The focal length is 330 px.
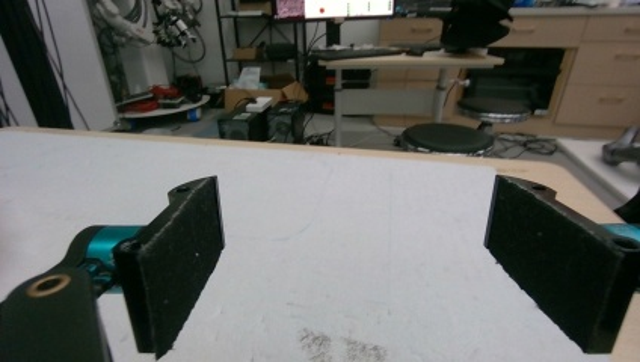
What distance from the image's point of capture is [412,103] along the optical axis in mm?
1990

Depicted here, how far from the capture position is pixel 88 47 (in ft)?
6.916

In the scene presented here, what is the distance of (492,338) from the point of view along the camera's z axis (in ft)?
0.632

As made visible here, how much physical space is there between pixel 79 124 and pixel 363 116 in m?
2.209

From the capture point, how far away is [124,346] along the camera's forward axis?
19.0 centimetres

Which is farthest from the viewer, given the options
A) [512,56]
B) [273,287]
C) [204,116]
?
[204,116]

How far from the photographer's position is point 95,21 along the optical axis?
7.930 feet

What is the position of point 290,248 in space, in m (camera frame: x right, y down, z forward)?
(-0.024, 0.056, 0.271)

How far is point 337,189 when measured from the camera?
36.2 cm

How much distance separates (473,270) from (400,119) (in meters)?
2.654

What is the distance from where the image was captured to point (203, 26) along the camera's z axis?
10.904 ft

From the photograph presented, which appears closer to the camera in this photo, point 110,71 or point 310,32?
point 110,71

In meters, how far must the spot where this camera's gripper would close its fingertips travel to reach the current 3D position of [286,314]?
0.129

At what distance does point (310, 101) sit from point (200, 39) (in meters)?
1.359

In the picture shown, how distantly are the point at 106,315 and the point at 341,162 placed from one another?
29.6cm

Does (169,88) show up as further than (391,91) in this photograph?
Yes

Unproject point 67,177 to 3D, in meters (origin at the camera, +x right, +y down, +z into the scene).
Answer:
(-0.307, -0.004, 0.396)

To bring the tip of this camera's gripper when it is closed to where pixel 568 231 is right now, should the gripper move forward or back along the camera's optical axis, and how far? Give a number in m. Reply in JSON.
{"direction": "back", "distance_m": 0.041}

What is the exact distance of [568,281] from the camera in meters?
0.072

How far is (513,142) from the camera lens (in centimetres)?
250.0

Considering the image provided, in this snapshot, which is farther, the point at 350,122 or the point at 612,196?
the point at 350,122

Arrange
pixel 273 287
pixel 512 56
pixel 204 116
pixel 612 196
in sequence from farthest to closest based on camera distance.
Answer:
pixel 204 116, pixel 512 56, pixel 612 196, pixel 273 287

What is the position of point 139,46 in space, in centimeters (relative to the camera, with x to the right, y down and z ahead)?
(-151.7, -113.2, 274.1)

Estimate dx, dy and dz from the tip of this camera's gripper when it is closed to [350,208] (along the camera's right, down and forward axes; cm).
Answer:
(2.2, 2.2, 21.3)

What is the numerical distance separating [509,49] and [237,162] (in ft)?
8.656

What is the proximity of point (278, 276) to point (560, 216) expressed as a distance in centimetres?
19.7

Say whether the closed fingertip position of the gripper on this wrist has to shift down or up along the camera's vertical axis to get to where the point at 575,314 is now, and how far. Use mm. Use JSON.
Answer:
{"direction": "down", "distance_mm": 22}
